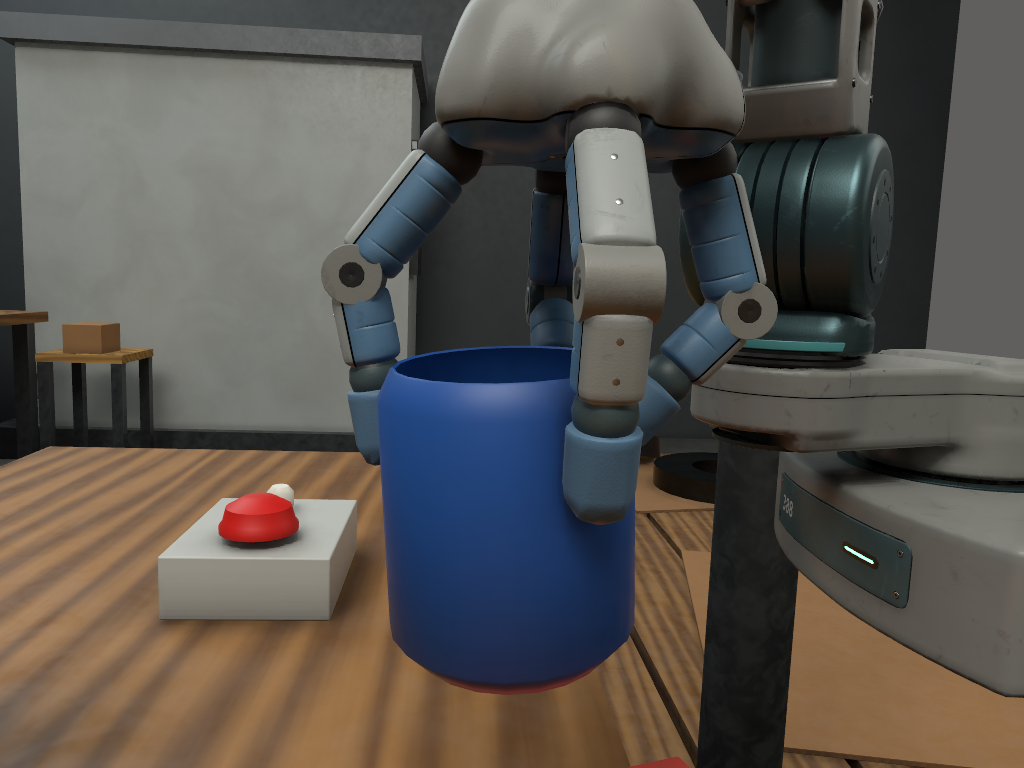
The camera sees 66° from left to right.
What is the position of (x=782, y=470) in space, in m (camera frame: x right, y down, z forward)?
(0.218, 0.070, 0.639)

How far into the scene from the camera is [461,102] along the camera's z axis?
24.1 centimetres

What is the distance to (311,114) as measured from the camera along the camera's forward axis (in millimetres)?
4355

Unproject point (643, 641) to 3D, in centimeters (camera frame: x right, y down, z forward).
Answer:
(33.3, 65.2, 200.5)

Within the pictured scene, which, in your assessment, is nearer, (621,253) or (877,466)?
(621,253)

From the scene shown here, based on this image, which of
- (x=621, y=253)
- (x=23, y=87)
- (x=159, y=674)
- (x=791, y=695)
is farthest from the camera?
(x=23, y=87)

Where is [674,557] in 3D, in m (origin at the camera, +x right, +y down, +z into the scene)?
(0.542, 0.579, 2.643)

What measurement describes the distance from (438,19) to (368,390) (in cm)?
554.6

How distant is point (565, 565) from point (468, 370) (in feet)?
0.310

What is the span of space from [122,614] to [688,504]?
110.81 inches

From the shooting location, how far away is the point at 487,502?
0.228 metres

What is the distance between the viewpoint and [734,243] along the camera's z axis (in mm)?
277

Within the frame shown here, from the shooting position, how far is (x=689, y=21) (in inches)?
9.33

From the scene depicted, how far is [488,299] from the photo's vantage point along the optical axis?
5508mm

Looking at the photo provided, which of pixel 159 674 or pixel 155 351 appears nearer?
pixel 159 674

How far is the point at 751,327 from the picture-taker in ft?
0.926

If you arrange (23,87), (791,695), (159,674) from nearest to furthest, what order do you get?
(159,674) < (791,695) < (23,87)

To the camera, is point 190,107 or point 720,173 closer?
point 720,173

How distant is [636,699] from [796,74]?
152.6 cm

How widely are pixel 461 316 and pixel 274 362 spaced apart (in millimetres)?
1456

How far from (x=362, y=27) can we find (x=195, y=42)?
1.347m

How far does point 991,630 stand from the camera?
0.411 metres

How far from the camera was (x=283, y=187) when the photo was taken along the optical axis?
14.415 ft
